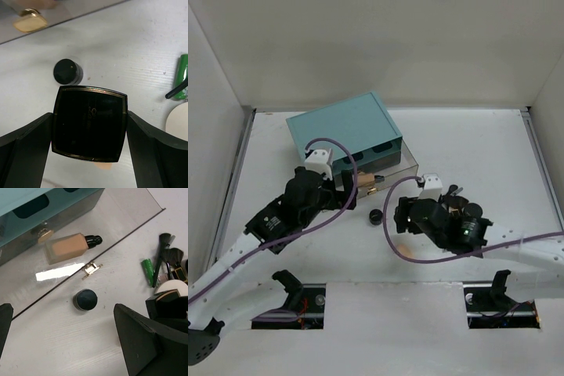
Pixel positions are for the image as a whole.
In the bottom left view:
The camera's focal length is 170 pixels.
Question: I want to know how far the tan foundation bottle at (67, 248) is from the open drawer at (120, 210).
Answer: 266 millimetres

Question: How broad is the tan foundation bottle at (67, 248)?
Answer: 39 millimetres

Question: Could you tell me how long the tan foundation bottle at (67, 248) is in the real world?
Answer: 101 millimetres

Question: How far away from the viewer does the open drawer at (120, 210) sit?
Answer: 462 millimetres

